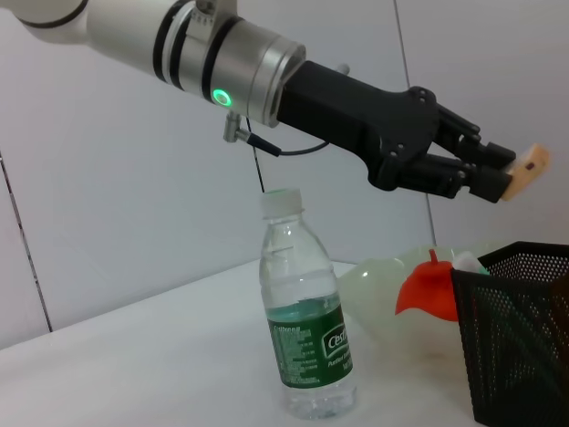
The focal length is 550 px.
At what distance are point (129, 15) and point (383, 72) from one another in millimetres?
423

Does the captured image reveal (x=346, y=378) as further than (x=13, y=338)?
No

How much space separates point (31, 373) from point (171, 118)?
17.59 inches

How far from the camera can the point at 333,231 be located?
0.88 meters

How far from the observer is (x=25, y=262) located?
0.82m

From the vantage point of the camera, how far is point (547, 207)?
565mm

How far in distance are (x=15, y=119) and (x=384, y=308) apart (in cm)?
58.3

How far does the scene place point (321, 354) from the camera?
414 millimetres

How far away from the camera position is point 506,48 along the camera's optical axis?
1.831ft

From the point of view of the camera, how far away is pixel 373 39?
70.5 centimetres

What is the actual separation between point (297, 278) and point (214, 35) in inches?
7.06

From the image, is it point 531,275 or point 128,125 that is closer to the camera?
point 531,275

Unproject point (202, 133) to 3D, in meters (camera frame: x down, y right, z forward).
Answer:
(-0.137, -0.140, 0.953)

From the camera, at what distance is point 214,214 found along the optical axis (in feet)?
3.19

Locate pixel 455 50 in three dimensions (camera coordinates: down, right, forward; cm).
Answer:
(-17.9, 18.7, 60.8)

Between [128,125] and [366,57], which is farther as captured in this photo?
[128,125]

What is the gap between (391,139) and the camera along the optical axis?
13.67 inches

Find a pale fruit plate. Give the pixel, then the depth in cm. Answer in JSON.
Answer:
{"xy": [386, 287], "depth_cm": 61.5}
